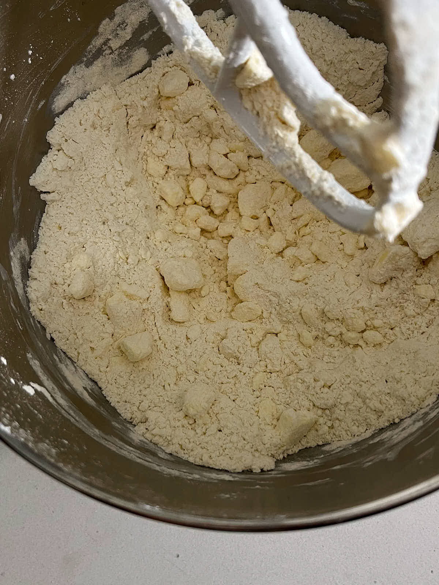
Is the separation between the clump of dough at column 181, row 274 and the camera under 20 cm? Answer yes or no. no
Does the gap between the lens and the butter chunk at column 392, row 263 exceed 80 cm? Answer yes or no. no
Please tell me the depth of point column 206, row 317 as seen from the camera. I need it in cm. Reply in plain English. In this image, the depth of point column 206, row 317 is roughly 33.4 cm.
how far away is point column 257, row 479 from the camera in this shot
I need it in cm. Reply in plain English. From where the picture was taken, point column 257, row 479 is about 29.1 cm away.
Find the distance between point column 146, row 199 and the camera. I need it in cm. Reply in plain English. From the lens, point column 146, row 199 is about 34.6 cm away.
Estimate the distance between the camera and point column 141, row 434. I need it in cm. Reply in plain English. Point column 141, row 434 sits 30.7 cm from the camera.
